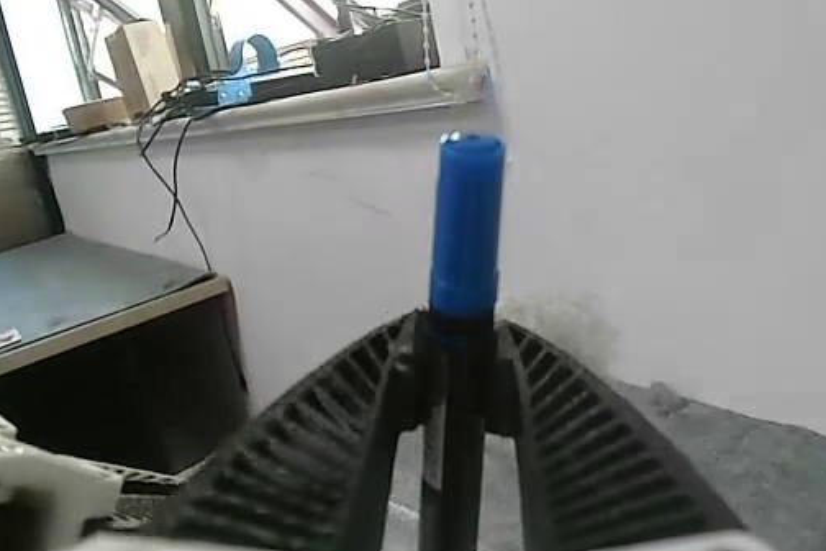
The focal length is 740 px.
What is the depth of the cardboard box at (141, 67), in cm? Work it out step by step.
Actual size ~ 12.7 cm
Edge pixels: (115, 75), (175, 58)
Apparent size = sqrt((175 - 115)**2 + (75 - 58)**2) = 62 px
Distance = focal length * actual size / apparent size = 740 * 12.7 / 62 = 151.6 cm
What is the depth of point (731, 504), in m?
0.455
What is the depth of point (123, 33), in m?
1.448
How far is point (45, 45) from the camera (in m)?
2.283
